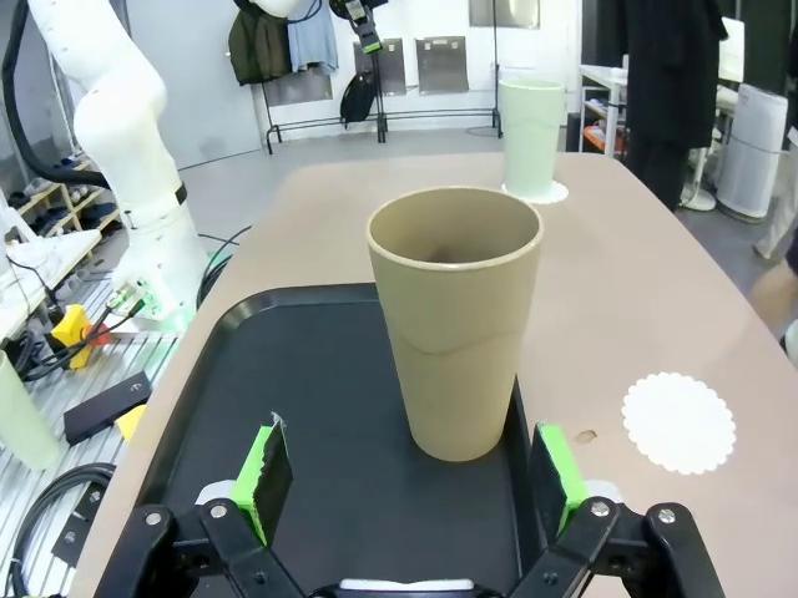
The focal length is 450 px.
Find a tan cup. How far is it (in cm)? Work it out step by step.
Position in the image: (433, 229)
Opposite edges: (384, 313), (523, 333)
Size in pixels = √((523 - 384)² + (333 - 313)²) = 140 px
Real size ≈ 7.1 cm
Depth = focal length · real size / size in pixels = 450 · 7.1 / 140 = 22.8 cm
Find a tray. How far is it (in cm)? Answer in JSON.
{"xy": [375, 510], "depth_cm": 26.1}
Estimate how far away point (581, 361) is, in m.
0.35
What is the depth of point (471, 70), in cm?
341.3
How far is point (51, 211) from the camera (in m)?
2.28
